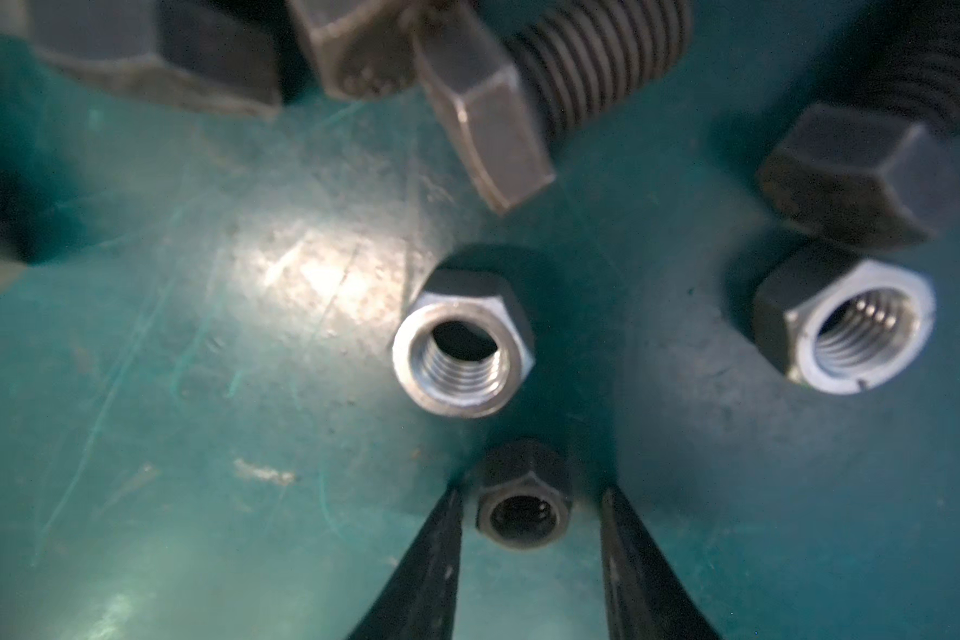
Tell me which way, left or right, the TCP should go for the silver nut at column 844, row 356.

right

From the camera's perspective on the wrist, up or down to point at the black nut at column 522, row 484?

up

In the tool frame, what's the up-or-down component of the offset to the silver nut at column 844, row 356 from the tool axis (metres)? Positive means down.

-0.051

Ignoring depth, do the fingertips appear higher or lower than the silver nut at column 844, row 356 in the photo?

lower

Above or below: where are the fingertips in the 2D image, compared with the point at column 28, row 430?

below

